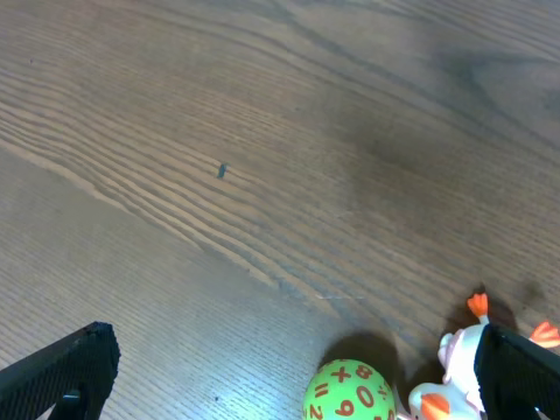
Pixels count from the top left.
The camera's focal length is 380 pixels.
What 3D move, in the hand's own frame, puts the fingertips on the green ball @ [348, 394]? Round it.
4 cm to the right / 15 cm down / 10 cm forward
